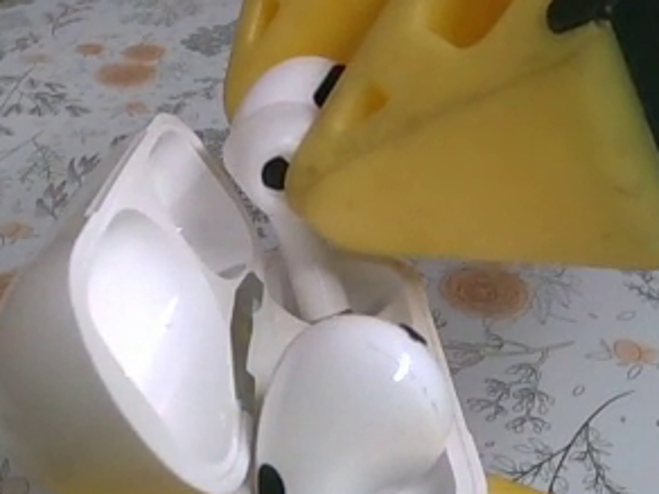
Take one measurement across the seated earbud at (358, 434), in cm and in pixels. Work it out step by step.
Actual span ≈ 1.4 cm
Endpoints: (263, 406), (438, 459)
Span in the image = √((438 - 263)² + (459 - 406)²) = 183 px
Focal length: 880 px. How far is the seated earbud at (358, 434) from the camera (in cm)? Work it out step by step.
Distance = focal length × actual span / span in the image = 880 × 1.4 / 183 = 6.7 cm
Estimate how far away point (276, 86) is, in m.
0.099
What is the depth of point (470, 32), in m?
0.086
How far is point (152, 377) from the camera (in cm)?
6.5
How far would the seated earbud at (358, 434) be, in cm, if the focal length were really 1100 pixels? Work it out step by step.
Distance = focal length × actual span / span in the image = 1100 × 1.4 / 183 = 8.4 cm
